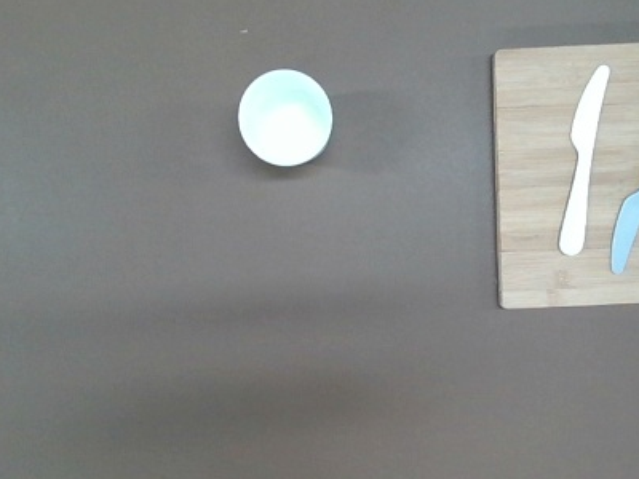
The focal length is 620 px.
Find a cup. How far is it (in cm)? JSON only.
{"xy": [285, 115], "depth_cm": 52.3}
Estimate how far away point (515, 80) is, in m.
0.561
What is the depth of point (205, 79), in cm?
57.4
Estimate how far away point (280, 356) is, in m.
0.608
